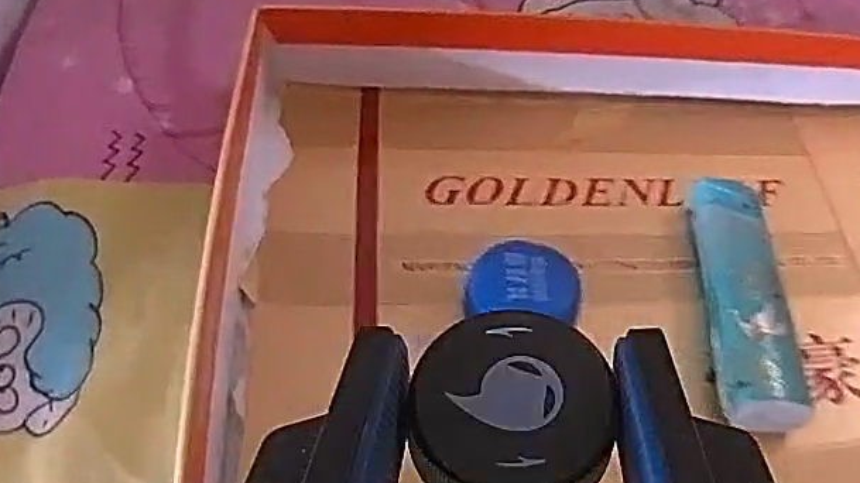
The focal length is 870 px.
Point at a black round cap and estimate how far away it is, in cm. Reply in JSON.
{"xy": [513, 438], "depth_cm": 10.9}
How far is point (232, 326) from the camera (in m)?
0.206
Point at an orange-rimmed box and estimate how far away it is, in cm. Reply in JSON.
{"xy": [616, 33], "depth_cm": 28.0}
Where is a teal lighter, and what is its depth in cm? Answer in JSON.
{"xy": [746, 308], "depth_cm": 22.2}
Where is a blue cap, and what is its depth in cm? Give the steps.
Location: (524, 278)
Endpoints: (464, 274), (582, 285)
Span in the image = √((582 - 464)² + (285 - 274)²) = 119 px
Physical span ≈ 3.0 cm
Depth = focal length · physical span / span in the image = 870 · 3.0 / 119 = 21.9 cm
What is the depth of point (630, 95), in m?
0.298
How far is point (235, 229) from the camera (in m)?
0.220
